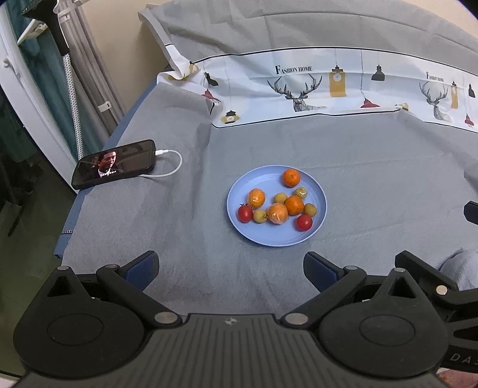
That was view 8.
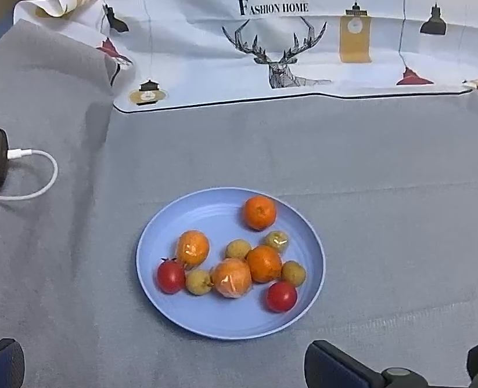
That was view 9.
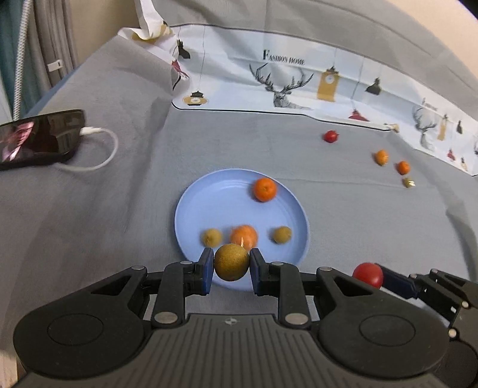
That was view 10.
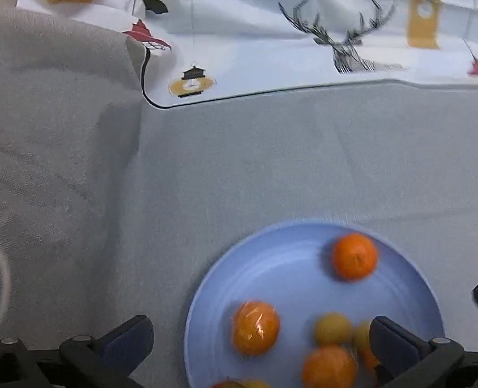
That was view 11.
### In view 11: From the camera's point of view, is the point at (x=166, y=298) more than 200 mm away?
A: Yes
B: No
A: Yes

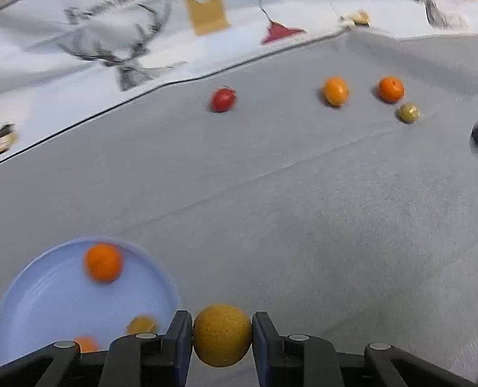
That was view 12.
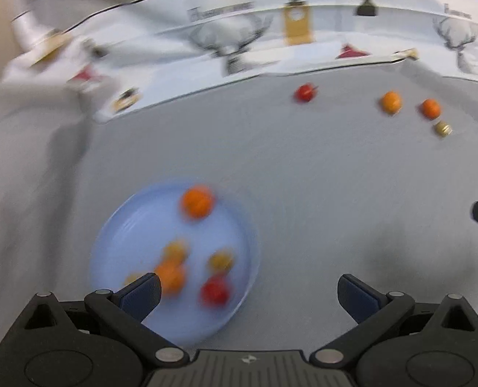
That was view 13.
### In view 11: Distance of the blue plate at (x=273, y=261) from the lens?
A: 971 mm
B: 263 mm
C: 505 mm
B: 263 mm

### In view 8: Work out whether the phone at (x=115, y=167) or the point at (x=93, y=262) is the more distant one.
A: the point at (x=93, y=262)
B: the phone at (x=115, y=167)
B: the phone at (x=115, y=167)

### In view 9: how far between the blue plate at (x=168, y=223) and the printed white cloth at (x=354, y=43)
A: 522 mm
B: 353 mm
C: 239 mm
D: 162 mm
A: 522 mm

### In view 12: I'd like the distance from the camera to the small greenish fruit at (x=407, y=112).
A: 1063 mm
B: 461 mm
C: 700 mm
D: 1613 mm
B: 461 mm

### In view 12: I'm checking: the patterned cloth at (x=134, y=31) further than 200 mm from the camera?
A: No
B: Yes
B: Yes

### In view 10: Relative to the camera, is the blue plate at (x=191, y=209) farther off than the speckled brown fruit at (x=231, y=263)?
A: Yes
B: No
A: Yes

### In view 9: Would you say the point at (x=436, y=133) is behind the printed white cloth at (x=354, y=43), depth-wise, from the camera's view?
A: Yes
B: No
B: No

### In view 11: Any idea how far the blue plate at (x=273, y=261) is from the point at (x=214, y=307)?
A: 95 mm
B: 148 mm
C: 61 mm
C: 61 mm

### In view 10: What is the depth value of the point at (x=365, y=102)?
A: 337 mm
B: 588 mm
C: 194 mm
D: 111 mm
B: 588 mm

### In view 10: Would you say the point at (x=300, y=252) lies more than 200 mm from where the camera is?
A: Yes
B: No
A: Yes

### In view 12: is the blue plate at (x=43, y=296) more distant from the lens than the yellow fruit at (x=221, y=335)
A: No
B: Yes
B: Yes

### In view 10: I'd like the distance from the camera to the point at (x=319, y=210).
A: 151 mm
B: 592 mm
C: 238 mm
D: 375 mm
D: 375 mm

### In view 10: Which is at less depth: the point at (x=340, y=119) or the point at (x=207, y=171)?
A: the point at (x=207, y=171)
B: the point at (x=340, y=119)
A: the point at (x=207, y=171)

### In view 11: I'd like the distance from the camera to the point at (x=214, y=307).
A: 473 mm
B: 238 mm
B: 238 mm

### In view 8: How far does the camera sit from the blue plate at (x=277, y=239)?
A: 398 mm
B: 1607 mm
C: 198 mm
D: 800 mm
A: 398 mm

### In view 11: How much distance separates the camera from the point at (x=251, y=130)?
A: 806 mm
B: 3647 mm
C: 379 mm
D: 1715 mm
C: 379 mm

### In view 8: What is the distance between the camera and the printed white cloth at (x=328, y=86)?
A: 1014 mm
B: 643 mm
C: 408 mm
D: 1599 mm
B: 643 mm

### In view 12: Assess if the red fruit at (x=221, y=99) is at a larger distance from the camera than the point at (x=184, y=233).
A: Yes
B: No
A: Yes

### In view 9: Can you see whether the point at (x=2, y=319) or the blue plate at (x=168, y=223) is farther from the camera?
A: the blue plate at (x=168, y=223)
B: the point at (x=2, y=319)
A: the blue plate at (x=168, y=223)

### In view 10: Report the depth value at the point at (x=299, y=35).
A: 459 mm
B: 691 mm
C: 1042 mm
A: 459 mm

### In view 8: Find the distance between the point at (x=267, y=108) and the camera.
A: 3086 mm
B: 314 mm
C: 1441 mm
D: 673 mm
D: 673 mm

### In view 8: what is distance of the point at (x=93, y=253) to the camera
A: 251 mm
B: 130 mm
A: 251 mm

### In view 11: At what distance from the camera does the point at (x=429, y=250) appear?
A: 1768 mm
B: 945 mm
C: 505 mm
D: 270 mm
D: 270 mm

